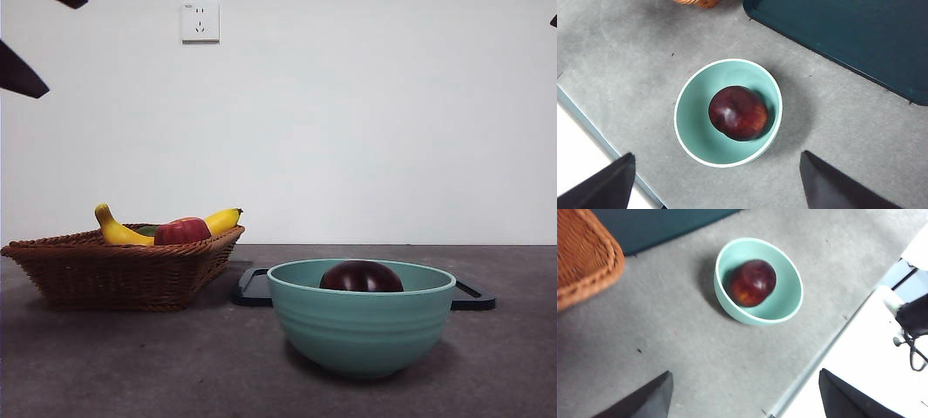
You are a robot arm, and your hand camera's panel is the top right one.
Prompt: width check, the plum at x=738, y=112 vs 2 inches: is it wider
(A) Yes
(B) No
Response: (A)

